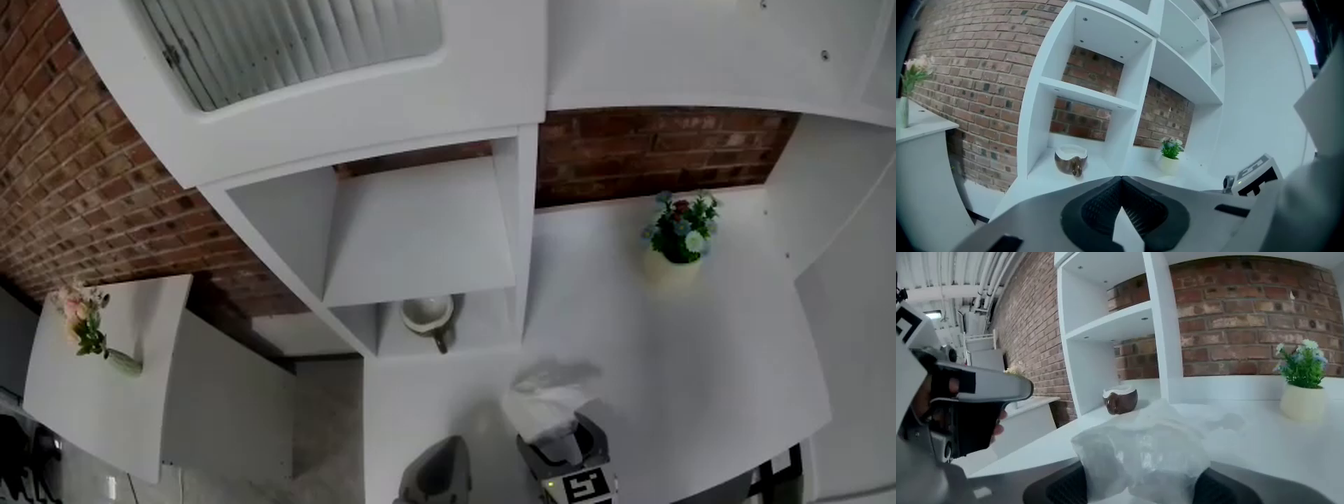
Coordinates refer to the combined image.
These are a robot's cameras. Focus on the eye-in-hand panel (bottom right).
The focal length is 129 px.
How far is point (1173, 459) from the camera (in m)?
0.060
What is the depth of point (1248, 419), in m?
0.247
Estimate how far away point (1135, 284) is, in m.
0.470
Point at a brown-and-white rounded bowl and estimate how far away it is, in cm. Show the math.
Location: (1122, 401)
Edge pixels: (1105, 404), (1137, 394)
Size in the image = sqrt((1137 - 1105)^2 + (404 - 394)^2) = 34 px
True size ≈ 8.8 cm
Depth = focal length * true size / size in the image = 129 * 8.8 / 34 = 33.4 cm
